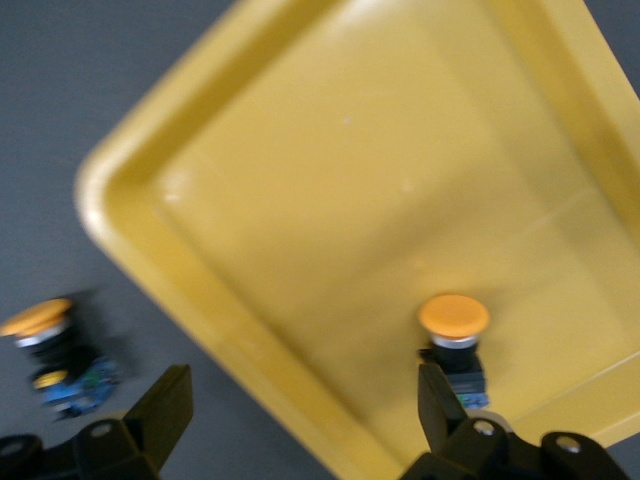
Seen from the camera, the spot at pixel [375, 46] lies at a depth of 20.5 cm.
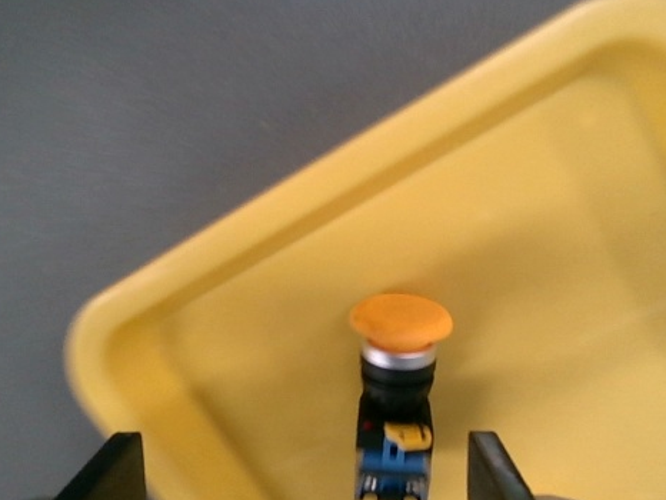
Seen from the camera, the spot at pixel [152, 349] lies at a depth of 24.2 cm.
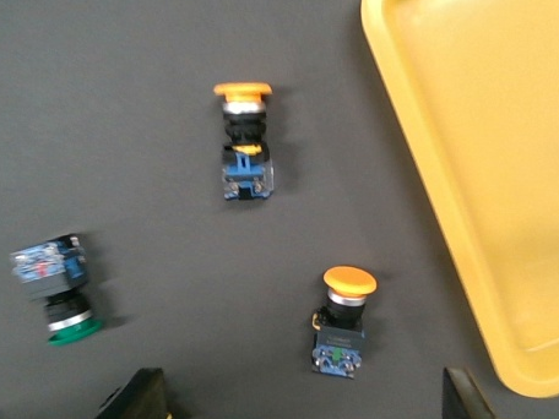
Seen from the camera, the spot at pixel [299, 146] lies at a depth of 35.1 cm.
